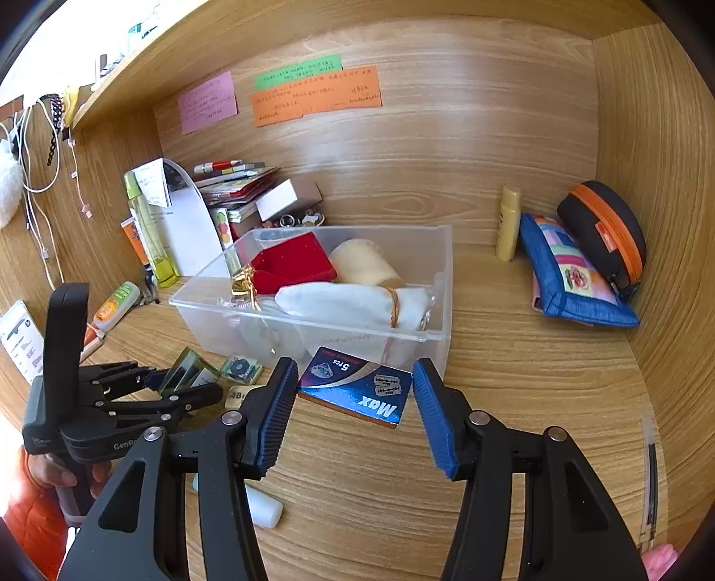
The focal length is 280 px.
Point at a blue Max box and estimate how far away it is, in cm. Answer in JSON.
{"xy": [353, 386], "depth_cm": 11.3}
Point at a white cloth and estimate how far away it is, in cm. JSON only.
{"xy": [361, 307], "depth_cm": 18.2}
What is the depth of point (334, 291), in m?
0.184
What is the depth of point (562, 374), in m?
0.189
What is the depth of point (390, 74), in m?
0.277
